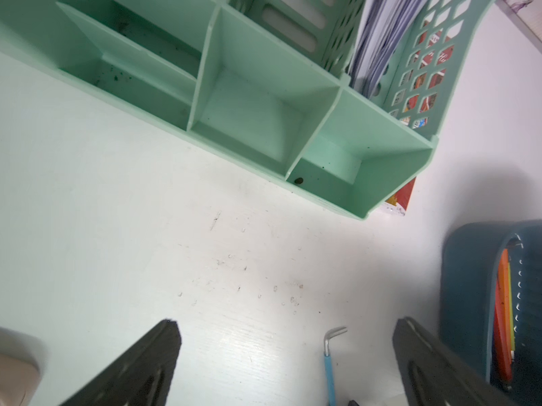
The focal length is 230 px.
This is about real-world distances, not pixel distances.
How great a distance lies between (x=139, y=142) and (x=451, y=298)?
0.36 meters

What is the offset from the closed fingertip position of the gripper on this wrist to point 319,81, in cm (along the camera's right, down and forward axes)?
(2.4, -12.2, 4.7)

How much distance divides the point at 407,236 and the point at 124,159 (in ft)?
0.99

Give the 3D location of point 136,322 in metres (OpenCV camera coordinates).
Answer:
(-0.117, 0.098, 0.210)

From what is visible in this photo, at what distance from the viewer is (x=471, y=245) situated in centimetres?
23.6

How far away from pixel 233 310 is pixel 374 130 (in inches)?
7.79

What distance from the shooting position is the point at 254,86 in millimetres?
188

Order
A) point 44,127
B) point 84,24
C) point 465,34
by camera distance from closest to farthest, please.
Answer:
point 84,24
point 465,34
point 44,127

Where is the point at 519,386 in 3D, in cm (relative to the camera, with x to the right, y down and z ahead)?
(34.0, 23.5, 28.9)

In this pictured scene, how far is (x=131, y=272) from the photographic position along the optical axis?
0.679 feet

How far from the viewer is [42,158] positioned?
0.621ft

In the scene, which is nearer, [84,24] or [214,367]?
[84,24]

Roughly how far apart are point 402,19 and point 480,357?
0.30m

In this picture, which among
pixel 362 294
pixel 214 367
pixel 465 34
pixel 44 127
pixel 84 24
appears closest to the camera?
pixel 84 24

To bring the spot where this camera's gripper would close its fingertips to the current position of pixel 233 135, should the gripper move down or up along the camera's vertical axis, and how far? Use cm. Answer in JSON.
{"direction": "up", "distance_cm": 10.1}

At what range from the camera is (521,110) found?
0.29 metres

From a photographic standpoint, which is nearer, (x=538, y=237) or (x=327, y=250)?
(x=327, y=250)

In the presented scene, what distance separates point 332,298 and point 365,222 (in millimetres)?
87

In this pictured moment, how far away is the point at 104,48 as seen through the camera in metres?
0.17

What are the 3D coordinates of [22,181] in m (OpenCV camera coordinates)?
(-0.188, -0.016, 0.188)

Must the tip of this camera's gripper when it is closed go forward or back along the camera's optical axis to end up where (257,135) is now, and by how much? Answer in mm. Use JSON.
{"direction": "forward", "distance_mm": 97}

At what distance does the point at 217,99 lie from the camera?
0.18m

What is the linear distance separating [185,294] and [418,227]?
0.877 feet

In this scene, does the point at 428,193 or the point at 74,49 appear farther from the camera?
the point at 428,193

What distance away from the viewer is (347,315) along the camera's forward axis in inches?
9.94

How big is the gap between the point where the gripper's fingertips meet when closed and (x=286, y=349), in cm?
17.3

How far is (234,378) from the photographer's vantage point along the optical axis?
0.759 feet
